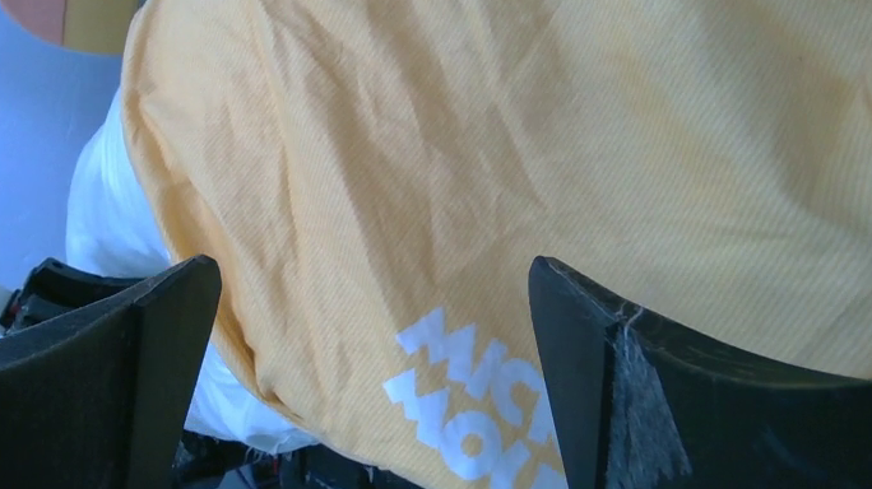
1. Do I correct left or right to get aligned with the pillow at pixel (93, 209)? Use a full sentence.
To center on the pillow at pixel (93, 209), the arm must translate left.
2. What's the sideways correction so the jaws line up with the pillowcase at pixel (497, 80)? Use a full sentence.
The lateral move that lines the hand up with the pillowcase at pixel (497, 80) is 0.053 m to the right.
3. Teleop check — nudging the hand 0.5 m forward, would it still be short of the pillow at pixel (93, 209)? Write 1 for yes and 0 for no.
0
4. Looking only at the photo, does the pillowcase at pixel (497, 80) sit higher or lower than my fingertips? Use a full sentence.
In the photo, the pillowcase at pixel (497, 80) appears higher than the fingertips.
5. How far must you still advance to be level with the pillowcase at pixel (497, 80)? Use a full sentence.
In the gripper's forward direction, the gap from the tips to the pillowcase at pixel (497, 80) measures 0.115 m.
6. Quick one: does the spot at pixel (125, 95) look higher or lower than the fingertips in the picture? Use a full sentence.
In the picture, the spot at pixel (125, 95) appears higher than the fingertips.
